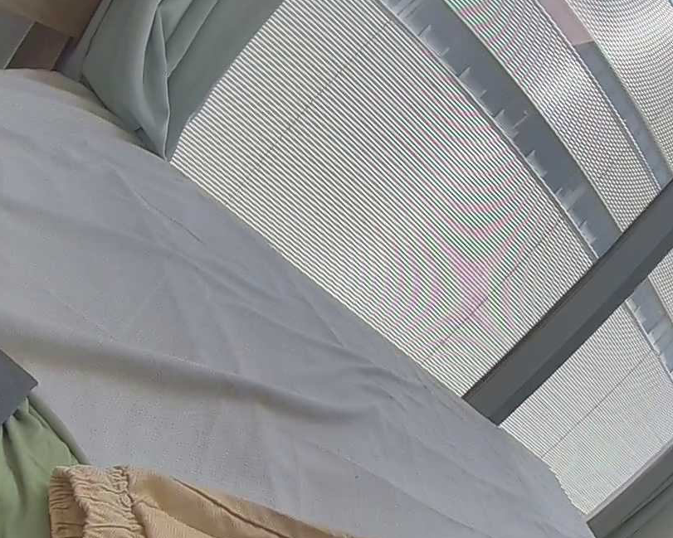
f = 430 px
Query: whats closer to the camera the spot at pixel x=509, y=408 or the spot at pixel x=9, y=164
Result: The spot at pixel x=9, y=164
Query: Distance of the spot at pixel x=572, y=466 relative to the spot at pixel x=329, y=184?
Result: 145.4 centimeters
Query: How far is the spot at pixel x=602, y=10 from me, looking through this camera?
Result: 109.4 centimeters
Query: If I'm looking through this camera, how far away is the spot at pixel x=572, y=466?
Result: 148.3 centimeters
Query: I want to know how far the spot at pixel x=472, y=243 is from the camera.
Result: 126.0 centimeters
